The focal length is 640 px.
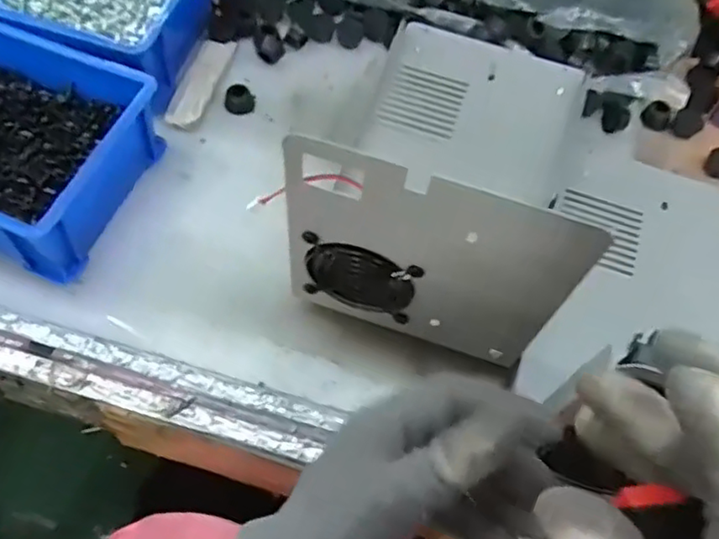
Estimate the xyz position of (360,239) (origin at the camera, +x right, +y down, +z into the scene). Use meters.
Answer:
(0.000, -0.015, 0.364)

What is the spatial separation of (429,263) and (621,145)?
0.256m

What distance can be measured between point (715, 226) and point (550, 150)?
0.133m

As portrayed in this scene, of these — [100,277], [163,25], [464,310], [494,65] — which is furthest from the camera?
[494,65]

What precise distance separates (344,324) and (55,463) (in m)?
0.840

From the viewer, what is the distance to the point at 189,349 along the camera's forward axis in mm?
428

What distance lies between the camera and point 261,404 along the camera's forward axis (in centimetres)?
40.3

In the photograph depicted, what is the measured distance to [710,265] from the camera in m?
0.468

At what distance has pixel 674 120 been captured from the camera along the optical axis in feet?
1.815

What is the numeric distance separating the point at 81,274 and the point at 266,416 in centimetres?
16.3

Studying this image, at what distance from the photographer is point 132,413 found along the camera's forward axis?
0.392 meters

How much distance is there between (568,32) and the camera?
1.877 feet

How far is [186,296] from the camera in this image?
1.450ft

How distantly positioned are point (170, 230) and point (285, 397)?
0.152 meters

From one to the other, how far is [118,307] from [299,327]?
0.410 feet

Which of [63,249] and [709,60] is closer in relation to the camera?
[63,249]

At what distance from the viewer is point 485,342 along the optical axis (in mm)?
397

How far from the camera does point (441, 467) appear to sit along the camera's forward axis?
249mm

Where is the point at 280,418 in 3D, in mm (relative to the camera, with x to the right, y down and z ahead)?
(-50, 96, 399)

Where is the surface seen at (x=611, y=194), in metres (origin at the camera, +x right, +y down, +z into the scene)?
(0.189, -0.054, 0.498)

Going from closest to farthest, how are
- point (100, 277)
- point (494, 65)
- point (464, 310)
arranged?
point (464, 310) < point (100, 277) < point (494, 65)

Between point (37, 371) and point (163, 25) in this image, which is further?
point (163, 25)

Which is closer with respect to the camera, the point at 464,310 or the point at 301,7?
the point at 464,310
